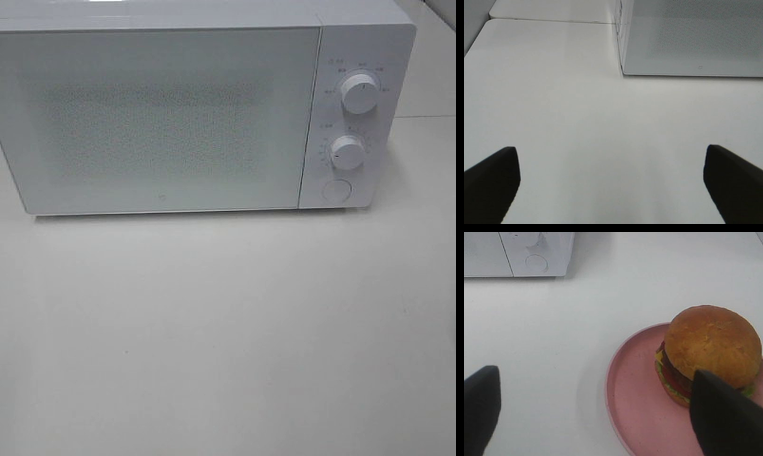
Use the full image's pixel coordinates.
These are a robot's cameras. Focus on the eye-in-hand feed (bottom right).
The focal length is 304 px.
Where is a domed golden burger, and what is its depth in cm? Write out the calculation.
Location: (711, 346)
Endpoints: (655, 363), (761, 345)
Apparent size = √((761 − 655)² + (363 − 345)²) = 108 px
Physical size ≈ 11.5 cm
Distance = focal length × physical size / apparent size = 304 × 11.5 / 108 = 32.4 cm
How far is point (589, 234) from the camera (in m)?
0.63
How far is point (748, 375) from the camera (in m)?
0.29
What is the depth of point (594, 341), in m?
0.43
